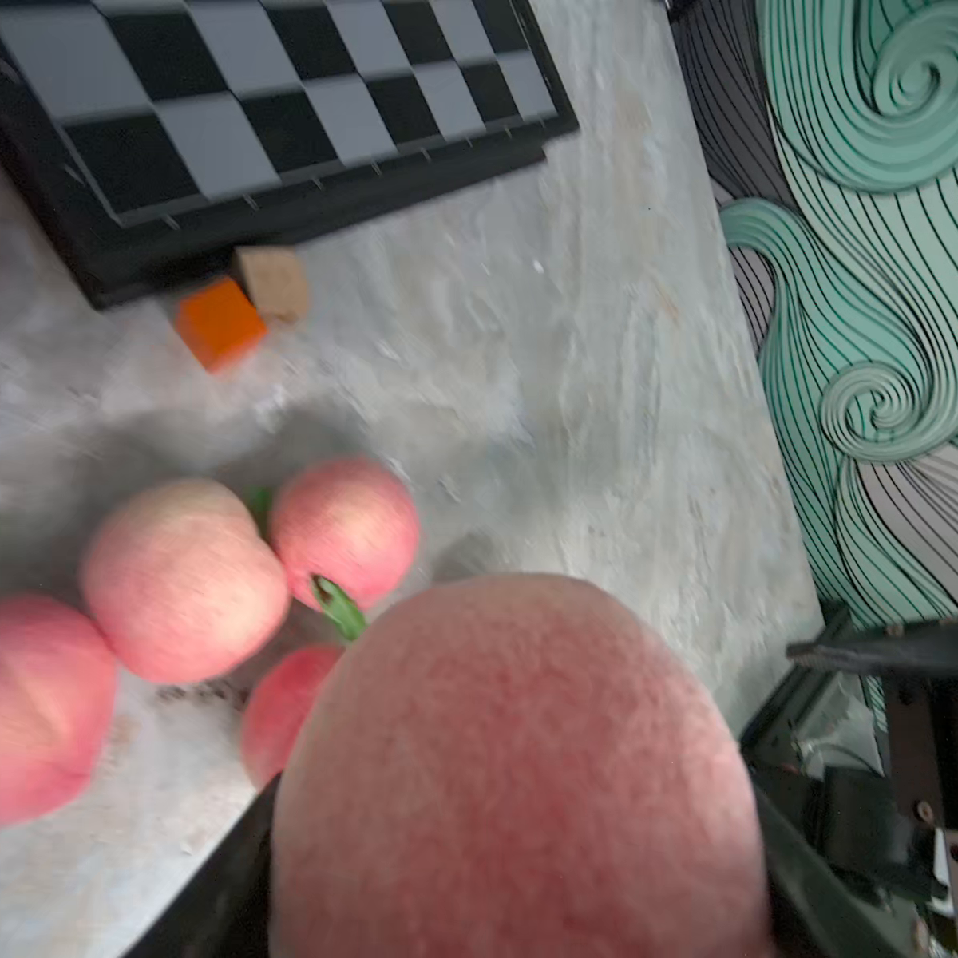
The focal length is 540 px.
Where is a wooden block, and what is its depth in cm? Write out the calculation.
Position in the image: (221, 327)
Edges: (188, 346), (249, 301)
Span in the image = sqrt((249 - 188)^2 + (346 - 301)^2) = 76 px
Actual span ≈ 3.7 cm
Depth = focal length * actual span / span in the image = 540 * 3.7 / 76 = 26.3 cm
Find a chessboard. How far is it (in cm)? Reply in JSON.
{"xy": [189, 128], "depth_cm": 25.6}
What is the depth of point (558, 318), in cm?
44.4
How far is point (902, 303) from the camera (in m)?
0.57
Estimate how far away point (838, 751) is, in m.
0.65
